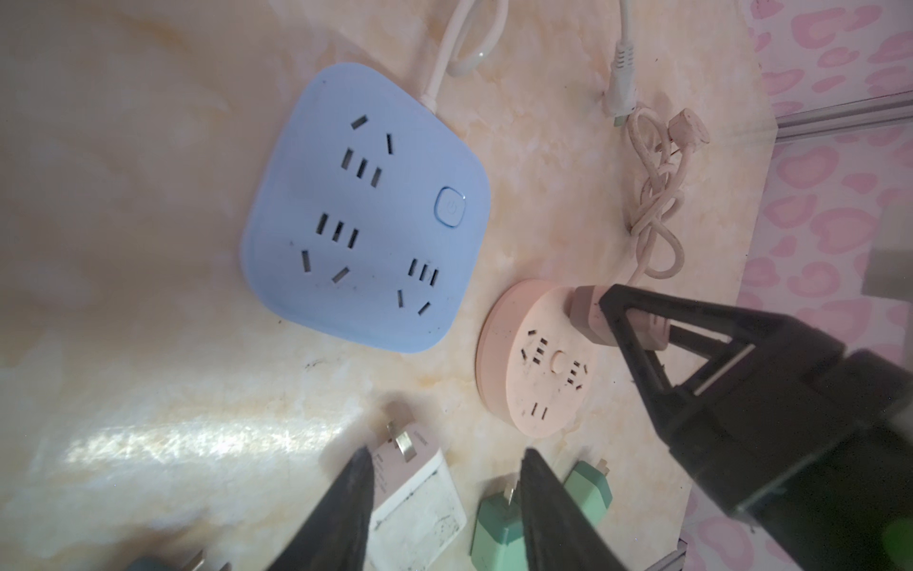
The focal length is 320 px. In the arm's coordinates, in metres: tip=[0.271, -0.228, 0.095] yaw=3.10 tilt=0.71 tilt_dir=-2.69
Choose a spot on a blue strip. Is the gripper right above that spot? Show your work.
Blue strip: pixel (365, 212)
Spot straight below the gripper: (345, 369)
Gap right in the image ≈ 0.000 m
Gap up in the image ≈ 0.072 m
Image right, in the arm's axes = (cos(yaw), sin(yaw)) = (cos(3.10), sin(3.10)) = (-0.999, 0.042)
Image up, in the arm's axes = (-sin(yaw), cos(yaw)) = (-0.042, -0.999)
Move = gap right × image right + gap up × image up = 0.000 × (-0.999, 0.042) + 0.072 × (-0.042, -0.999) = (-0.003, -0.072) m
Target = tip + move = (0.271, -0.228) + (-0.003, -0.072) = (0.268, -0.300) m
Distance to move = √((-0.003)² + (-0.072)²) = 0.072 m
Lined up (within 0.02 m)? 0.072 ≥ 0.02, so no
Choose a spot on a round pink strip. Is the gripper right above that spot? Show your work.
Round pink strip: pixel (533, 375)
Spot straight below the gripper: (345, 369)
Gap right in the image ≈ 0.110 m
Gap up in the image ≈ -0.020 m
Image right, in the arm's axes = (cos(yaw), sin(yaw)) = (cos(3.10), sin(3.10)) = (-0.999, 0.042)
Image up, in the arm's axes = (-sin(yaw), cos(yaw)) = (-0.042, -0.999)
Move = gap right × image right + gap up × image up = 0.110 × (-0.999, 0.042) + (-0.020) × (-0.042, -0.999) = (-0.109, 0.025) m
Target = tip + move = (0.271, -0.228) + (-0.109, 0.025) = (0.162, -0.203) m
Distance to move = √((-0.109)² + 0.025²) = 0.112 m
Lined up (within 0.02 m)? 0.112 ≥ 0.02, so no
